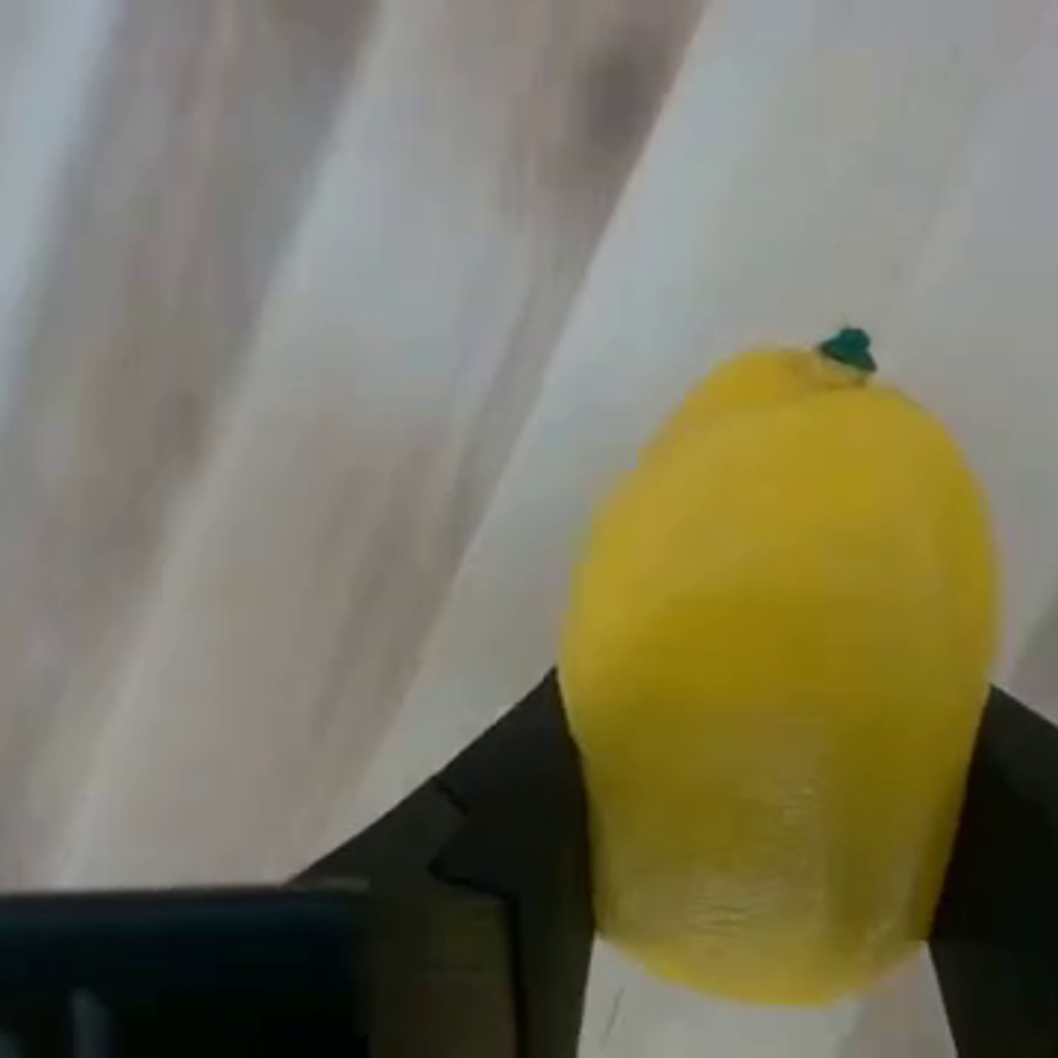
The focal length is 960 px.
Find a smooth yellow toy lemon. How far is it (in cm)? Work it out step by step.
Position in the image: (777, 648)
Edge pixels: (567, 616), (981, 704)
Size in the image = sqrt((981 - 567)^2 + (704 - 616)^2) = 423 px
True size ≈ 3.7 cm
Distance = focal length * true size / size in the image = 960 * 3.7 / 423 = 8.4 cm
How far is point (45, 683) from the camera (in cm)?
15.6
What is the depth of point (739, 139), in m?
0.145
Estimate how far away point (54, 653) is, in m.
0.156
